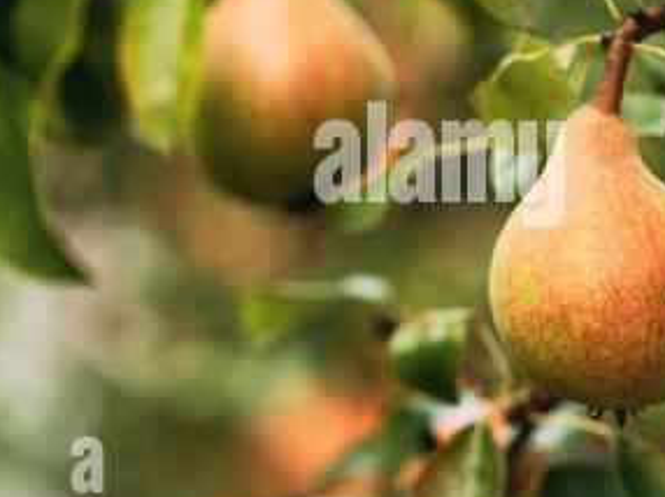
In this image, the depth of the ripe pear near (608,275) is roughly 0.650 metres.
Along the camera's viewing axis, the green leaf near (161,54) is 0.965 metres out.
